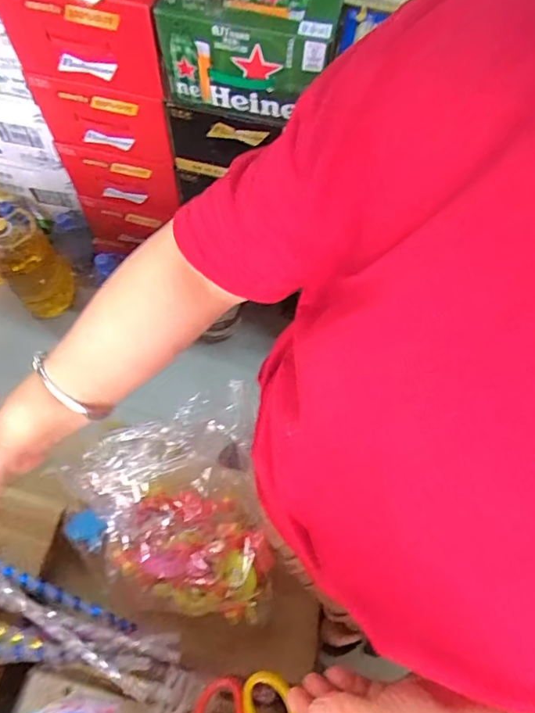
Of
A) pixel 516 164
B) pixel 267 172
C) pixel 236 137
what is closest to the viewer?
pixel 516 164

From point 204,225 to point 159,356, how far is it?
11.2cm

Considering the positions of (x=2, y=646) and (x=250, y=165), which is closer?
(x=250, y=165)

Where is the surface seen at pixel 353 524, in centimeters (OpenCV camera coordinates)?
(5.5, 10.7, 33.4)

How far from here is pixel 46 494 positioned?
2.056ft

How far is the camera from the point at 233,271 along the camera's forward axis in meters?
0.363

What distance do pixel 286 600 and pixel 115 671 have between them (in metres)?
0.227

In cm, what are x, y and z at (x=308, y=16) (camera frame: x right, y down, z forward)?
(6.3, -52.4, 73.8)

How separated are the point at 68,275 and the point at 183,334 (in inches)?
46.28

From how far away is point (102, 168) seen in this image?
3.594 ft

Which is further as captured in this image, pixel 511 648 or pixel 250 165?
pixel 250 165

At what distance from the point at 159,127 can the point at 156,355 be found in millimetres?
733

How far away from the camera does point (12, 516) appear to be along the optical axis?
612 mm

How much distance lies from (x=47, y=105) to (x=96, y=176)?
0.642 ft

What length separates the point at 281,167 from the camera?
0.985ft

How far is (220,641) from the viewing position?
645 millimetres

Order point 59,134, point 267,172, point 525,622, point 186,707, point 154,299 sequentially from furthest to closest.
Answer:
point 59,134, point 186,707, point 154,299, point 267,172, point 525,622

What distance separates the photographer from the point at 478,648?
10.18 inches

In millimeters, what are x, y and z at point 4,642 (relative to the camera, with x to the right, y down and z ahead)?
(-268, 289, 537)

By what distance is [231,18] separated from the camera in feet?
2.243

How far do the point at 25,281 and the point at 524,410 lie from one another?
1.384m

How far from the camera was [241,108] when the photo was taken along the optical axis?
2.798ft

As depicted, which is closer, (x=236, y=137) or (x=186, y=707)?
(x=186, y=707)
